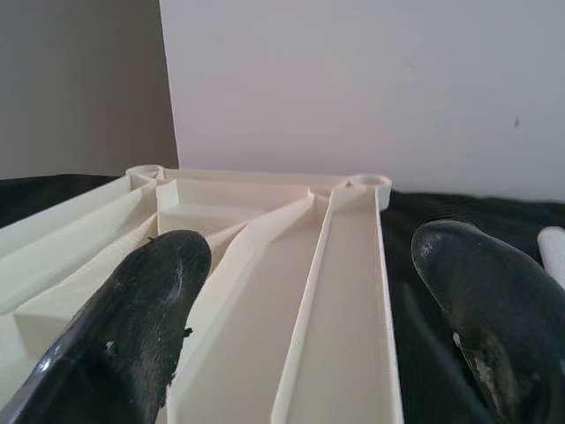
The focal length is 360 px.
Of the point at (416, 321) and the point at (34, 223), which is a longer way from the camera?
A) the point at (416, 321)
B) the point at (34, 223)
B
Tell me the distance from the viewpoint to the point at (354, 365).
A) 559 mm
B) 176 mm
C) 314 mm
B
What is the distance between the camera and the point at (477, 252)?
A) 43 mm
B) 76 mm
B
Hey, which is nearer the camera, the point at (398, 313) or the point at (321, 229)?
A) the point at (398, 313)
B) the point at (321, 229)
A
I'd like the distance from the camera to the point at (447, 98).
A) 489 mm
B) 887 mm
A
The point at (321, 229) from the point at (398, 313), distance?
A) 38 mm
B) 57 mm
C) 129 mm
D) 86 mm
C
